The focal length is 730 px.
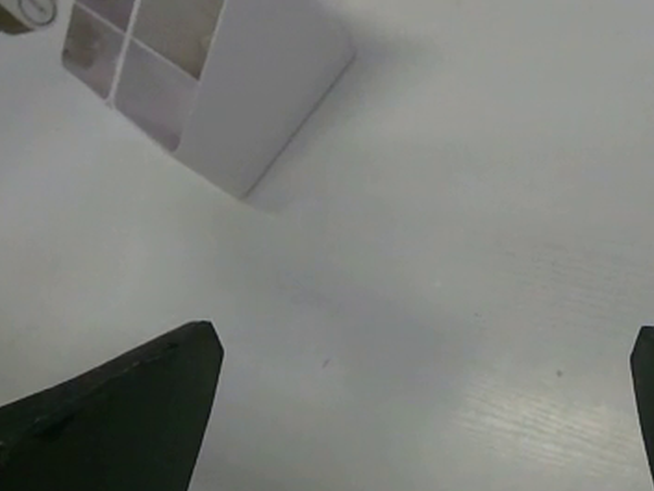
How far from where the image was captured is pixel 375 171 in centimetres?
48.9

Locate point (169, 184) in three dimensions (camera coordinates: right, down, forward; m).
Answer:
(-0.120, -0.048, 0.594)

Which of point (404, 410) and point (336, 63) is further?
point (336, 63)

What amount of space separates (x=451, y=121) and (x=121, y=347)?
0.286 m

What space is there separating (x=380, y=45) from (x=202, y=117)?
0.143 meters

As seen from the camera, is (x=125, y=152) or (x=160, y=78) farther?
(x=125, y=152)

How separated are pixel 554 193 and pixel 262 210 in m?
0.214

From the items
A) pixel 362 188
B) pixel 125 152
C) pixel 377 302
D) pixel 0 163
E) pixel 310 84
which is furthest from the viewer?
pixel 0 163

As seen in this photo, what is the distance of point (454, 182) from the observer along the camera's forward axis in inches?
17.77

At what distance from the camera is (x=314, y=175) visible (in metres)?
0.518

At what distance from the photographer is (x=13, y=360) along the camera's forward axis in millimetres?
610

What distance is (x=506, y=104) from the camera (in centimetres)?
45.4

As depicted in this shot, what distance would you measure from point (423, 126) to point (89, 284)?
0.955 ft

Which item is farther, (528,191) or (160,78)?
(160,78)

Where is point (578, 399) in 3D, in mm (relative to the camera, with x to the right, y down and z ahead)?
(129, 79, 358)

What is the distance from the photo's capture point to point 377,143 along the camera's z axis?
19.63 inches

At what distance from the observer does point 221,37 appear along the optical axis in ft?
1.515

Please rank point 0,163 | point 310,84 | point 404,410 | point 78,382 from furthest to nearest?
point 0,163 → point 310,84 → point 404,410 → point 78,382

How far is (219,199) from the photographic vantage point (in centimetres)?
55.8

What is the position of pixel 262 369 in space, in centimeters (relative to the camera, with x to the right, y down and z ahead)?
(-4.0, 7.9, 47.6)

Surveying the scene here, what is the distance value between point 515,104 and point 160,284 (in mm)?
287

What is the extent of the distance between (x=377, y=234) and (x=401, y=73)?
12.4 cm

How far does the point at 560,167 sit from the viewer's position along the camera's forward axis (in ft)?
1.361
